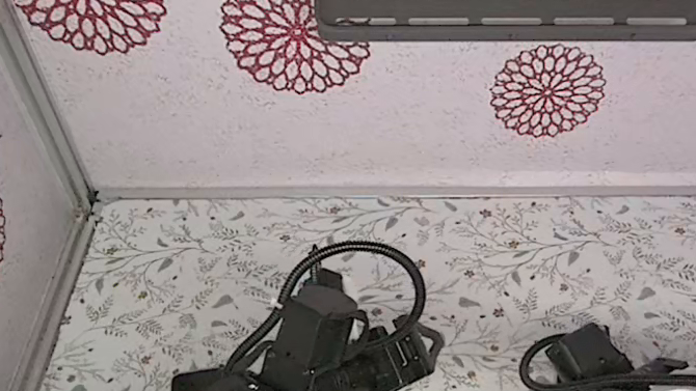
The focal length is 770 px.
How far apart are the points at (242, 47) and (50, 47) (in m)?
0.261
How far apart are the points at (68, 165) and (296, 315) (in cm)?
71.4
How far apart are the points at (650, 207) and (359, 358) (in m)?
0.651
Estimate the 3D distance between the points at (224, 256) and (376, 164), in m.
0.283
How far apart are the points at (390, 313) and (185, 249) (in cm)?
33.6
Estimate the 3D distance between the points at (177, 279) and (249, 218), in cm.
15.5
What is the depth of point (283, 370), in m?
0.681
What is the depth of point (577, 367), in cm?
79.1
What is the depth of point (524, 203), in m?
1.227
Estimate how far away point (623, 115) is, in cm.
118.7
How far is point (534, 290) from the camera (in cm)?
112.1
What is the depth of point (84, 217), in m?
1.252
